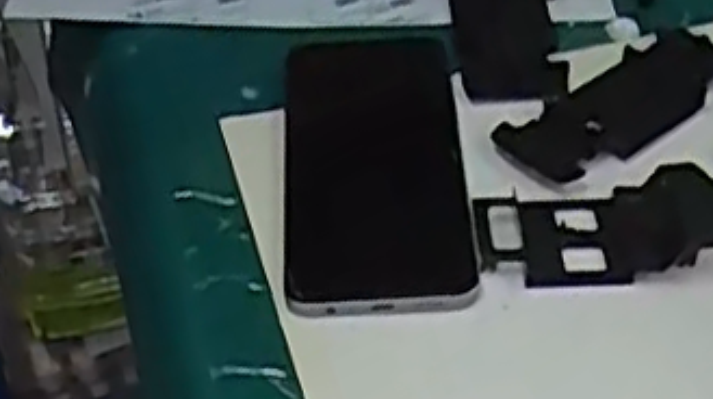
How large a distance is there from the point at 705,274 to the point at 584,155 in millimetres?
76

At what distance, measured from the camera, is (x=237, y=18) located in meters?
0.608

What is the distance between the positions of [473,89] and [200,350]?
18.5cm

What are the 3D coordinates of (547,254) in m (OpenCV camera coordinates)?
(0.075, 0.022, 0.484)

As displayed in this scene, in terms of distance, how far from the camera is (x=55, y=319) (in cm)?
90.8

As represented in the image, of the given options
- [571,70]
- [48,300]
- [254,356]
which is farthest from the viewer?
[48,300]

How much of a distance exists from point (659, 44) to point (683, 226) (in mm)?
142

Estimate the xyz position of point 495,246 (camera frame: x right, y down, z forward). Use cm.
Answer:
(5.3, 1.8, 47.8)

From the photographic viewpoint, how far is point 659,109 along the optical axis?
541 millimetres

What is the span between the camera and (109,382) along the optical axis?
3.133ft

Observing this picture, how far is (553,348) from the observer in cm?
45.4

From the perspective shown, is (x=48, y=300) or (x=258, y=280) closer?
(x=258, y=280)

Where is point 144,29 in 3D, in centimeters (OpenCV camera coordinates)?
(-10.2, -8.2, 59.9)

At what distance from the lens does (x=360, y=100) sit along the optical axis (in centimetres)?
57.0

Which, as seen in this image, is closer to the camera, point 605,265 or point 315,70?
point 605,265

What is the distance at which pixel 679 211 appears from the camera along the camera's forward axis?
0.472 meters

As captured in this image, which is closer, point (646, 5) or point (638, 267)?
point (638, 267)

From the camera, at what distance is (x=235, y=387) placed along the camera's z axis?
445 mm

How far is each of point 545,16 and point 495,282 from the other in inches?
6.96

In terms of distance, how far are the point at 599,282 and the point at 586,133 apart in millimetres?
82

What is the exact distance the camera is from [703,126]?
0.536 m

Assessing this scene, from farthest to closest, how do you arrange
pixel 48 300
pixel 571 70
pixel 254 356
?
pixel 48 300 > pixel 571 70 > pixel 254 356

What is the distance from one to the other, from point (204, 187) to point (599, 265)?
6.59 inches
